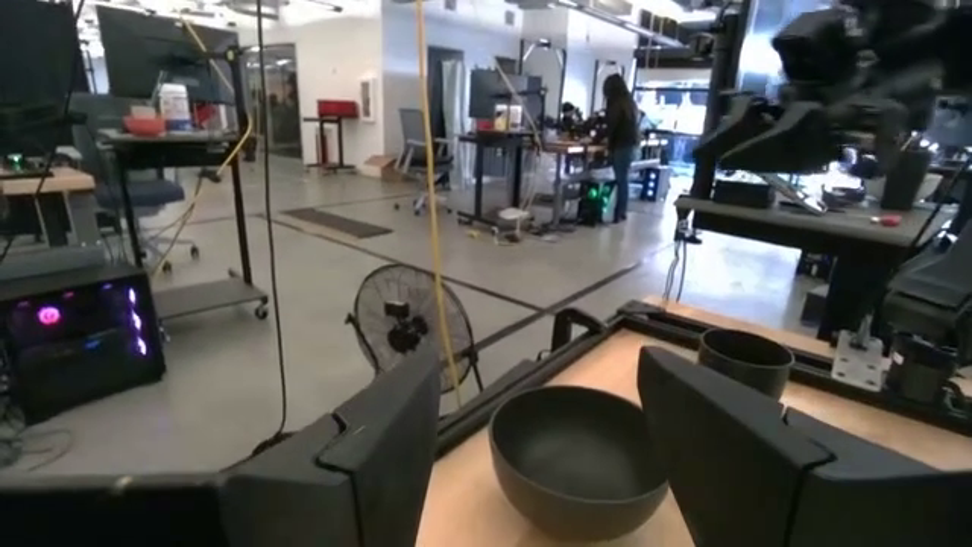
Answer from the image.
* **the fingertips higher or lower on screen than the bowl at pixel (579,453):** Higher
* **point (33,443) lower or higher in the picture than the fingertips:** Lower
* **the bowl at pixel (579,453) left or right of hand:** Right
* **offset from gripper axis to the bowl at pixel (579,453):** 7.1 centimetres to the right / 24.8 centimetres down
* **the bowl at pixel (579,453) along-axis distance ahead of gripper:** 27.1 centimetres
